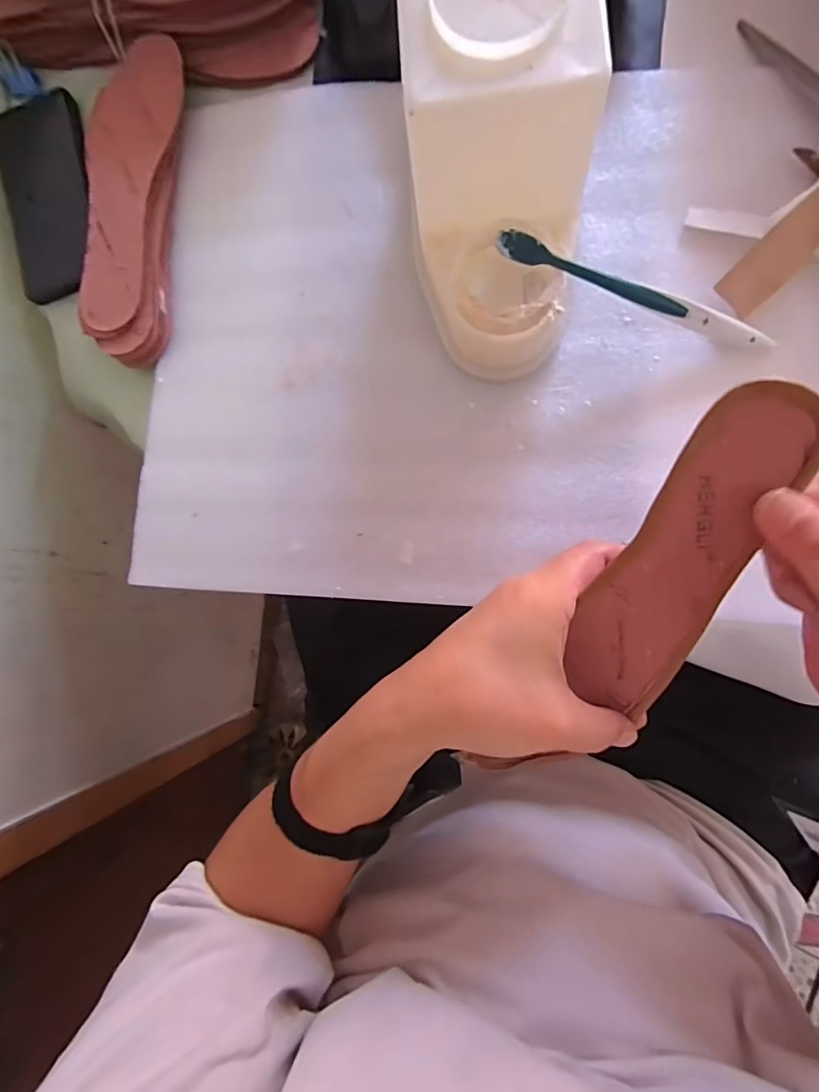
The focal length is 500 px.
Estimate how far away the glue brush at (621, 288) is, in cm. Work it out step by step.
Edges: (497, 238), (767, 347)
Actual size parallel to the image plane ≈ 17.5 cm
Size in the image = √((767 - 497)² + (347 - 238)²) = 291 px
Distance from the camera = focal length · actual size / size in the image = 500 · 17.5 / 291 = 30.1 cm
